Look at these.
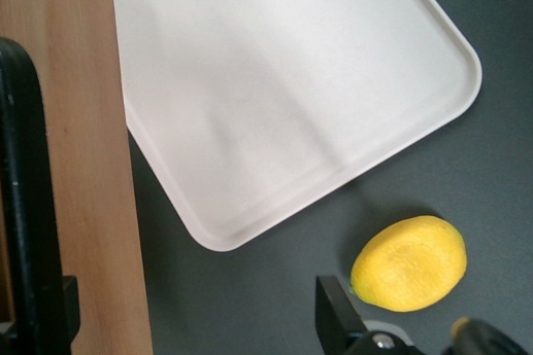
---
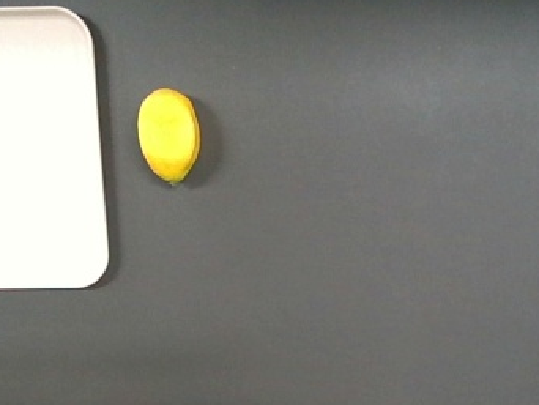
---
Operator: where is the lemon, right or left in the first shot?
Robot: right
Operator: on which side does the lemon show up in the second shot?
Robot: left
